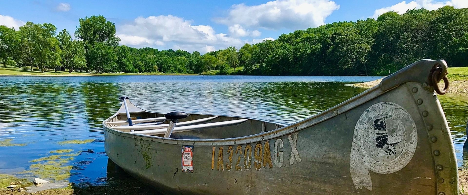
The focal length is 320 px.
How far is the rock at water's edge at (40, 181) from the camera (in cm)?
639.5
